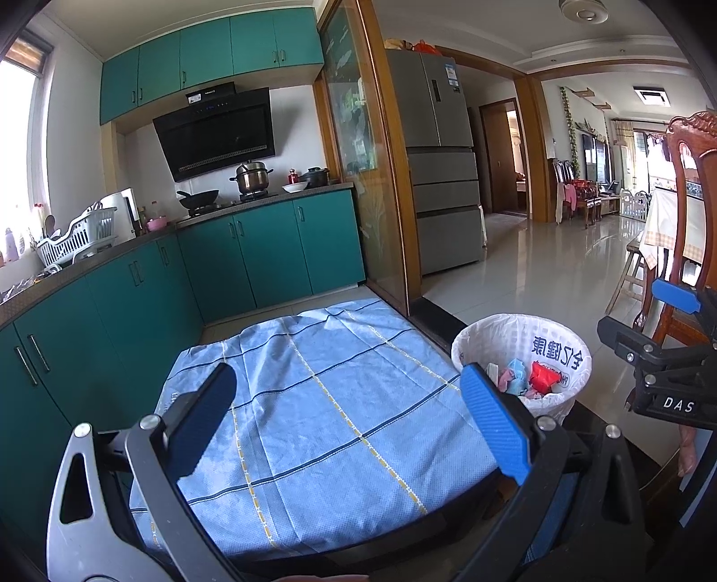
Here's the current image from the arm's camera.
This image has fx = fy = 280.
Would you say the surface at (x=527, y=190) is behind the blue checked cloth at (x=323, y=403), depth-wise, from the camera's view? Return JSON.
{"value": true}
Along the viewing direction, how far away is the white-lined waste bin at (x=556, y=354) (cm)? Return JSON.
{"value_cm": 45.2}
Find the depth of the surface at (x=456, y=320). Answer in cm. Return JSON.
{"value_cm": 143.9}
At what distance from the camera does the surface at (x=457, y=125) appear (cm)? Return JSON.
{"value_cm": 176.0}
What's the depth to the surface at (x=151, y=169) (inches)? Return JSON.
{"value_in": 69.0}
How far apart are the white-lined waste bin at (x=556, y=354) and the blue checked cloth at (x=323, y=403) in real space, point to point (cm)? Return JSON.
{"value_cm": 48.7}
